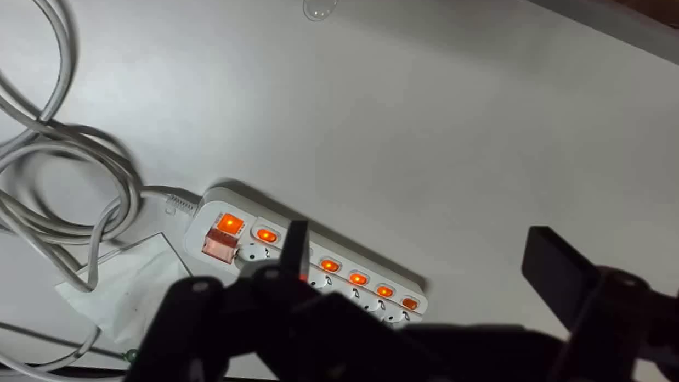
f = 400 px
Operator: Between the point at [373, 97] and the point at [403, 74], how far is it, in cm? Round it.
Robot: 4 cm
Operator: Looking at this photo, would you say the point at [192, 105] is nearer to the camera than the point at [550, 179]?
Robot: yes
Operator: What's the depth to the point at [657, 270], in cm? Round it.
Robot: 63 cm
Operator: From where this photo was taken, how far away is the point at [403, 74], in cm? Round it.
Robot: 42 cm
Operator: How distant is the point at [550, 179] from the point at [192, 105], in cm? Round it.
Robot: 44 cm
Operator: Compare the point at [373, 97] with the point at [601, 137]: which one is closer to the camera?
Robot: the point at [373, 97]
